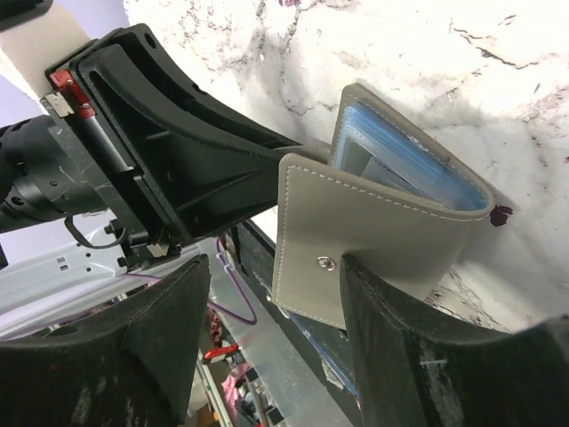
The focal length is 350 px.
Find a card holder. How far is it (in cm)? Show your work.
Position in the image: (407, 236)
Opposite edges: (280, 164), (436, 284)
Span in the image = sqrt((436 - 280)^2 + (284 - 164)^2) = 197 px
Physical span ≈ 7.6 cm
Distance = focal length * physical span / span in the image = 350 * 7.6 / 197 = 13.5 cm
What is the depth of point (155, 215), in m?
0.182
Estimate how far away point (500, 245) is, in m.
0.124
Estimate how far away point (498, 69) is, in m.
0.102
